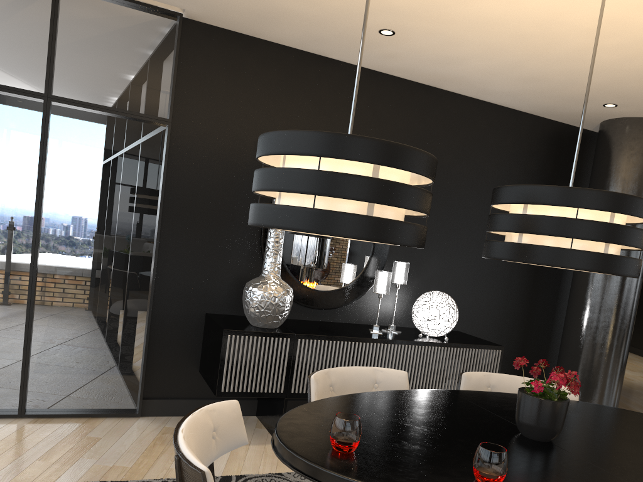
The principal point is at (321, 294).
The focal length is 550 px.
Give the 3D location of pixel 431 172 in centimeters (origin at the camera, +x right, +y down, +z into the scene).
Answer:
(30, -34, 154)

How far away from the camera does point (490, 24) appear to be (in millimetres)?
3155

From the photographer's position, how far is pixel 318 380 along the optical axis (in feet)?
8.13

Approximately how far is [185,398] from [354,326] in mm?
1374

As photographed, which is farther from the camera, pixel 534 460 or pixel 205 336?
pixel 205 336

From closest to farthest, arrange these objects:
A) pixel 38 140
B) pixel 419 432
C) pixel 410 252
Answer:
pixel 419 432 < pixel 38 140 < pixel 410 252

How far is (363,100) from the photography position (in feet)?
13.9

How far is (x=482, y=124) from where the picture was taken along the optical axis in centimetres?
468

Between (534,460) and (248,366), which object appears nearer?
(534,460)

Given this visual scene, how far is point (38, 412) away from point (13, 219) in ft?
4.13

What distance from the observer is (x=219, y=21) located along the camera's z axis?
3661 millimetres

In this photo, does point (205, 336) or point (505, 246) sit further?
point (205, 336)

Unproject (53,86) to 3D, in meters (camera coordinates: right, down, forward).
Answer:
(-1.66, -1.28, 3.43)

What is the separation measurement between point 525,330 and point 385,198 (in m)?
4.18

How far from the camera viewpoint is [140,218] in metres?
3.74

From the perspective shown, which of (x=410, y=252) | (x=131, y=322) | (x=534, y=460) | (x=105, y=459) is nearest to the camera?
(x=534, y=460)

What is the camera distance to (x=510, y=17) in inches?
119

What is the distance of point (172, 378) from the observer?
3.98m

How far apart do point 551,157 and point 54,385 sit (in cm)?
448

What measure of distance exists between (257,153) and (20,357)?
2.77 metres

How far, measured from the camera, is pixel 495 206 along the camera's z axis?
217 cm

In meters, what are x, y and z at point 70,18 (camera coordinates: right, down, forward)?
(-1.55, -1.70, 3.41)

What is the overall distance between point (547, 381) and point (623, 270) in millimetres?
477
